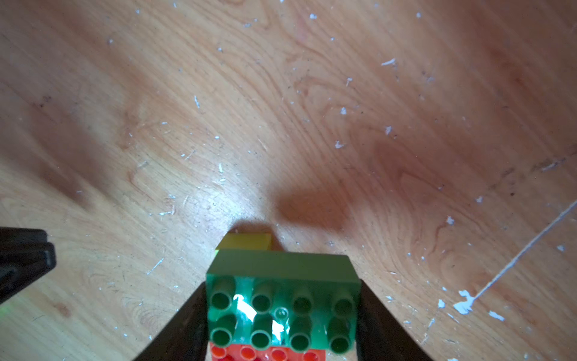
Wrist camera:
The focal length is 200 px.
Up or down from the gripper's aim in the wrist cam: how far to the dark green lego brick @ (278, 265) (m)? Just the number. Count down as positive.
-0.02
